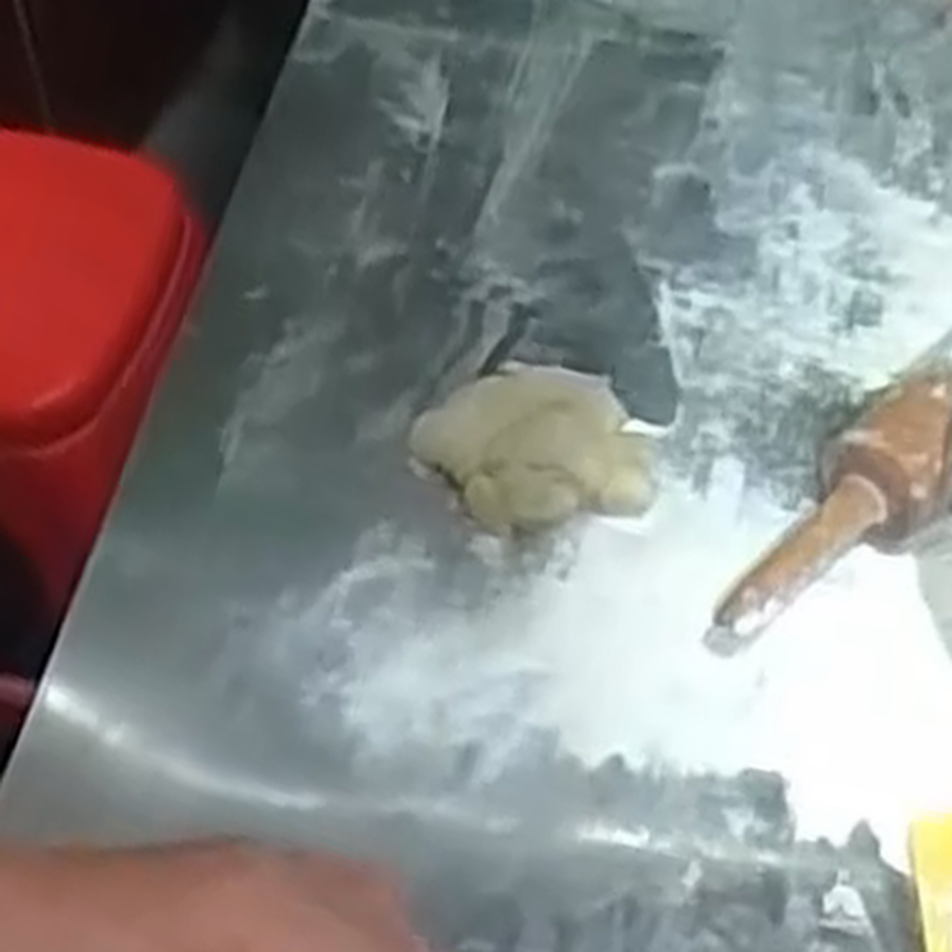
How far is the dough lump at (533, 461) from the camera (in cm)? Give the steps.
Endpoints: (410, 450), (655, 450)
Real size ≈ 11.0 cm
Apparent size = 655 - 410 = 245 px
Focal length ≈ 1720 px
Depth = focal length * real size / apparent size = 1720 * 11.0 / 245 = 77.2 cm
